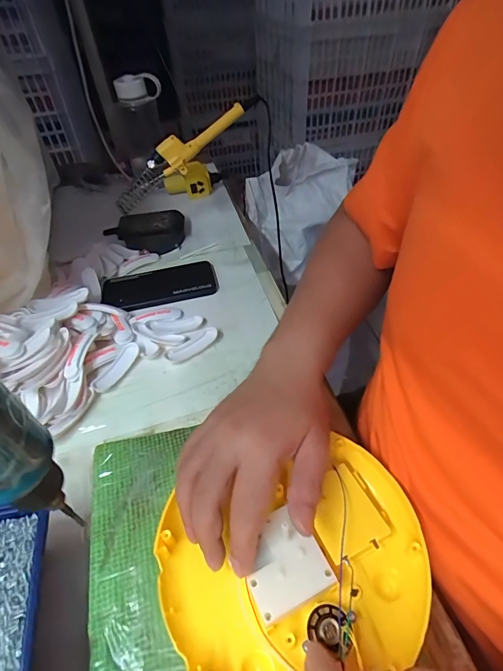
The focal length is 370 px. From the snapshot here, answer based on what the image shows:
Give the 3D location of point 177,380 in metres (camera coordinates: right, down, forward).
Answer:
(-0.085, 0.052, 0.424)

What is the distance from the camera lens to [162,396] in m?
0.41

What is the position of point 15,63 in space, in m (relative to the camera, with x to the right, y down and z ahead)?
(-0.640, -0.739, 1.004)

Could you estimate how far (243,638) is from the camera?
249 millimetres

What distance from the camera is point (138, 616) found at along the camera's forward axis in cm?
26.0

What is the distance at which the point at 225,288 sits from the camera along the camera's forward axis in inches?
21.02

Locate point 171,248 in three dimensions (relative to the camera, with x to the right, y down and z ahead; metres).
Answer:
(-0.132, -0.144, 0.612)

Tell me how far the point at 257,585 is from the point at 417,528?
4.65 inches

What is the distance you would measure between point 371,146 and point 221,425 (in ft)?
6.17

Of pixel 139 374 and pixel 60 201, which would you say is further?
pixel 60 201

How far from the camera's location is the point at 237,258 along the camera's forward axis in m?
0.59

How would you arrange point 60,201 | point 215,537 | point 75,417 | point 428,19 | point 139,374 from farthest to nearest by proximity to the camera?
point 428,19
point 60,201
point 139,374
point 75,417
point 215,537

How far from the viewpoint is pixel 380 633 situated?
23.7 centimetres

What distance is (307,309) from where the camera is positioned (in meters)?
0.36

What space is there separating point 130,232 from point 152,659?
1.765 ft

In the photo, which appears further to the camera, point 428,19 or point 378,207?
point 428,19

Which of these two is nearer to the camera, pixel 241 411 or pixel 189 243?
pixel 241 411

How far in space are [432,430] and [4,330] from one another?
43.1cm

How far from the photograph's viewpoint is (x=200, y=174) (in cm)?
72.4

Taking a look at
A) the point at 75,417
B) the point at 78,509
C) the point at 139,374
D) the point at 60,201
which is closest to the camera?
the point at 78,509

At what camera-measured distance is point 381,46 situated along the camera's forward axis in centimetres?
147.8

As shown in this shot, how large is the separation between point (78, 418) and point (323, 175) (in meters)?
0.67

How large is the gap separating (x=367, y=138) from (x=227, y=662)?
1.97 meters
